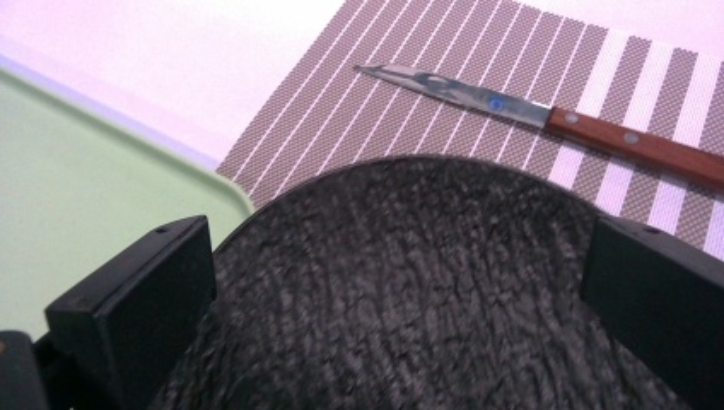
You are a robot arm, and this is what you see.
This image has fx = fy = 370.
pixel (315, 188) depth estimate (centimetres):
15.8
mat pixel:
(410, 110)
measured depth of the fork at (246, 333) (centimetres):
fork not found
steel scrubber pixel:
no steel scrubber in view
